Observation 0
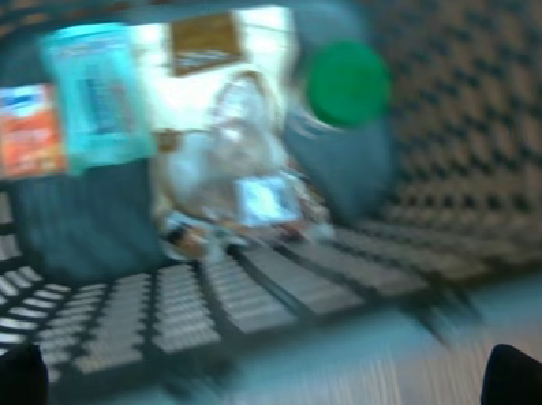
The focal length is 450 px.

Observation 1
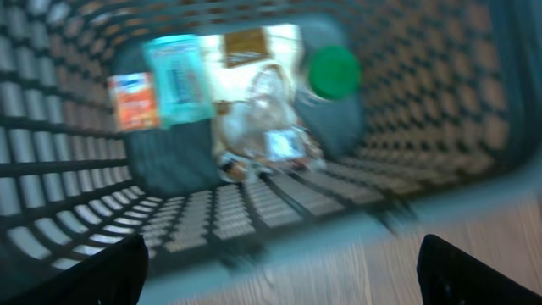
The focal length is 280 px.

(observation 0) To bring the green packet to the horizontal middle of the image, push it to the right.
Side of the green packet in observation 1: left.
